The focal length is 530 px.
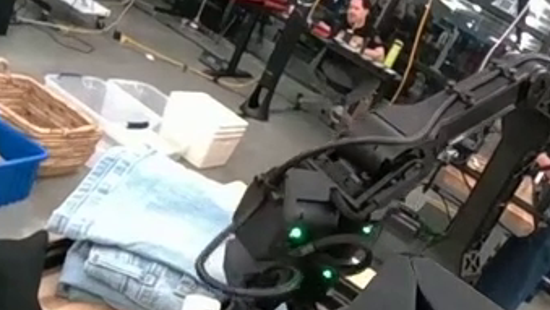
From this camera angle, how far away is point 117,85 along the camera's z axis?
2.727 metres

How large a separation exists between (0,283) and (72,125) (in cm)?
191.9

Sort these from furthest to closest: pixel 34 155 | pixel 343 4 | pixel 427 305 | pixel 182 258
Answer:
pixel 343 4, pixel 34 155, pixel 182 258, pixel 427 305

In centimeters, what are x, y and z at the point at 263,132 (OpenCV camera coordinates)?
(-6.2, -14.7, 360.4)

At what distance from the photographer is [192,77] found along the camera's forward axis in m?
3.940

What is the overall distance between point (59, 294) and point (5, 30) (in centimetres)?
303.5

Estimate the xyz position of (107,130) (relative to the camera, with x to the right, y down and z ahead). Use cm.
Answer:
(-70.8, -9.9, 242.0)

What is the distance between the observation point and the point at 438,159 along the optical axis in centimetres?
46.6

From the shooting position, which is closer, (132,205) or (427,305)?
(427,305)

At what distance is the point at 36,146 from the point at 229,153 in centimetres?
113.5

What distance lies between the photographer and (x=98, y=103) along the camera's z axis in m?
2.613

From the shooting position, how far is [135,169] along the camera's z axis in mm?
690

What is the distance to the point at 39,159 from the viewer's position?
201.5 centimetres

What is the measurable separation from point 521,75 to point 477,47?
3.384 metres

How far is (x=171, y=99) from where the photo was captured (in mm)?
2827

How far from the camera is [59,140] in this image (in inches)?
84.86

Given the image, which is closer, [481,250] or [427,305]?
[427,305]

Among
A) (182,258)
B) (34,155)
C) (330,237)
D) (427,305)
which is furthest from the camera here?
(34,155)

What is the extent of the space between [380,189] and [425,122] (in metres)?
0.082

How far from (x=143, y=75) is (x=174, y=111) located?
3.114 feet

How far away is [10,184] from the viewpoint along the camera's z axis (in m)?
1.973

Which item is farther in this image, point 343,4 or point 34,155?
point 343,4

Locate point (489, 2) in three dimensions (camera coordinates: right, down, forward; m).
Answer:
(1.498, -1.071, 3.569)
